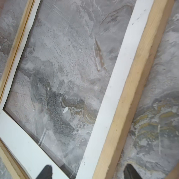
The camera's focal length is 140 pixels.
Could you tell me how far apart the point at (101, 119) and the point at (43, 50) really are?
19.8 cm.
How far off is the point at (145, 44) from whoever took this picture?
14.7 cm.
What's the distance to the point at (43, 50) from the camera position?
29.6 cm.
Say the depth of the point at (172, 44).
15.0 cm.
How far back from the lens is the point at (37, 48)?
31.2 cm.
